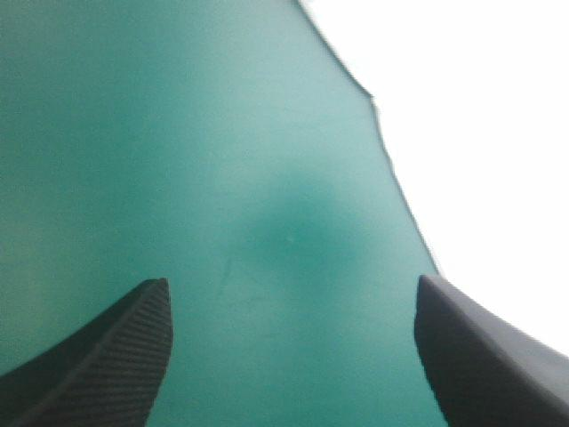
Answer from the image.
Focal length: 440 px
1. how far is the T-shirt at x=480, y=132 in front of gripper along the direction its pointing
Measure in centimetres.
roughly 13.2cm
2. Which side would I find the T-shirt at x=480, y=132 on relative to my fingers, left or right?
right
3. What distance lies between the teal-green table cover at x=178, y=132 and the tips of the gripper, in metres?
roughly 0.150m
